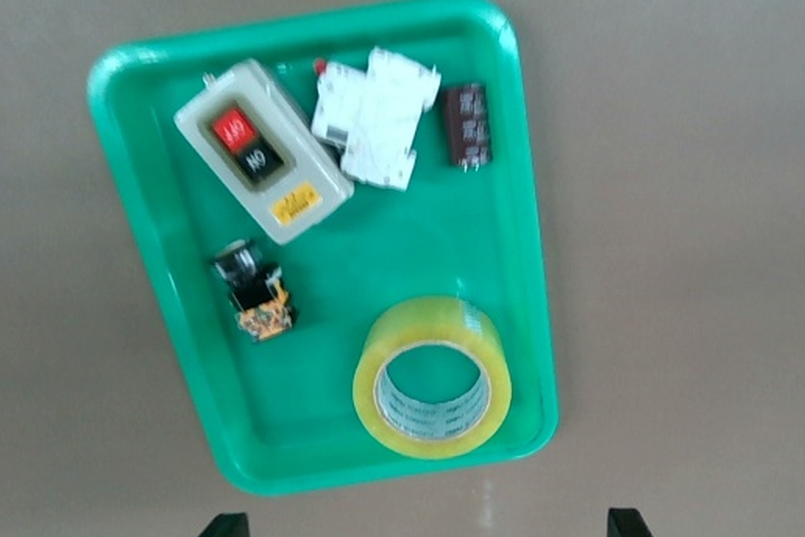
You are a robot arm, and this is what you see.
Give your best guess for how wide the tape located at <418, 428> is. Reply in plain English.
Close to 10.7 cm.
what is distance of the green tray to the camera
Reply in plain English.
The depth is 43.3 cm.
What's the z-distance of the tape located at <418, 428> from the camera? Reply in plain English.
I'd estimate 44.7 cm.
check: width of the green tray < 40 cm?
Yes
